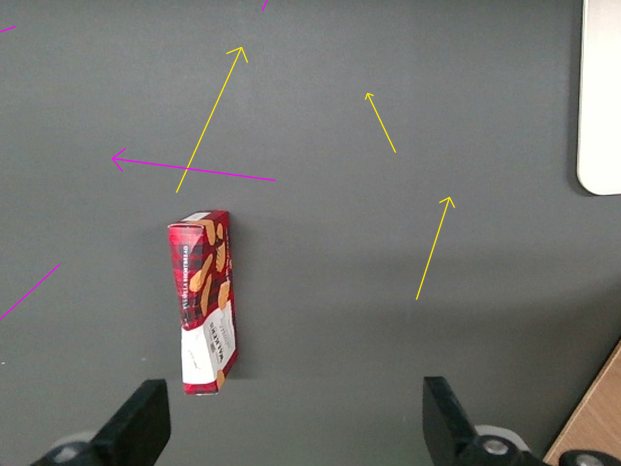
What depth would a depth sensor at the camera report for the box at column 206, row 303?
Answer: About 52.8 centimetres.
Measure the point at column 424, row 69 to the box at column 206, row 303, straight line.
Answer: About 39.1 centimetres.
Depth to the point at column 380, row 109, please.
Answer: About 54.9 centimetres.
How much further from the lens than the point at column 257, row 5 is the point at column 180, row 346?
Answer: About 10.0 centimetres.
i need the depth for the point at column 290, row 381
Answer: About 63.3 centimetres.
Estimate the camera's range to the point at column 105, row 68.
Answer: About 56.0 centimetres.
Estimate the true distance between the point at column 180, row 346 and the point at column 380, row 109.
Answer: About 43.0 centimetres.
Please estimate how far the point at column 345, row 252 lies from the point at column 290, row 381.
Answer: About 20.9 centimetres.
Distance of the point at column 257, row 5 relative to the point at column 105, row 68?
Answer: About 20.7 centimetres.
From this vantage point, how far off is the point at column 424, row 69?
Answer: About 53.6 centimetres.
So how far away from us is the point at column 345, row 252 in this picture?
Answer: About 58.9 centimetres.
